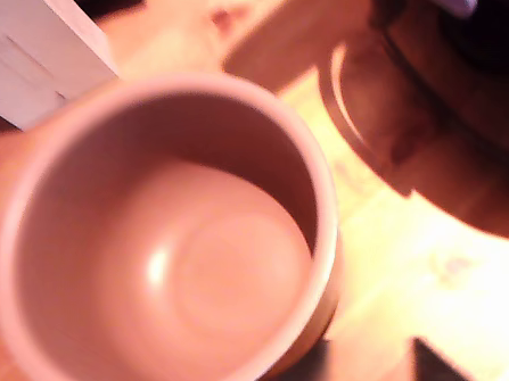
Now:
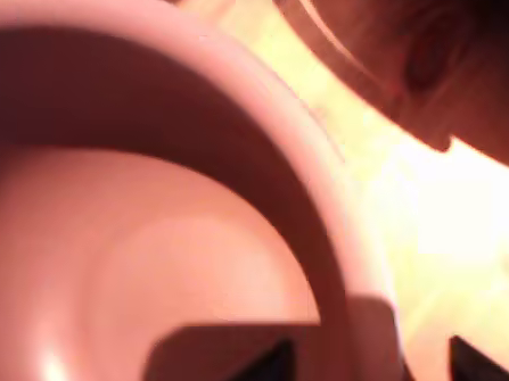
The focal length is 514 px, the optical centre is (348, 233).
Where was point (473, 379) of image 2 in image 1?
on the gripper
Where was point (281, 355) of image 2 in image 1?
on the gripper
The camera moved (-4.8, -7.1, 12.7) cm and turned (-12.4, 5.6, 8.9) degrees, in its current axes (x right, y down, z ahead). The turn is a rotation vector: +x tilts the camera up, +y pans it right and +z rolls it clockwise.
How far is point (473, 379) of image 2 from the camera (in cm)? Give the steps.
In image 1: it moves with the camera, so can't triangulate
Depth ≈ 10.8 cm
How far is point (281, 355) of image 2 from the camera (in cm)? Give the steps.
In image 1: it moves with the camera, so can't triangulate
Depth ≈ 12.1 cm
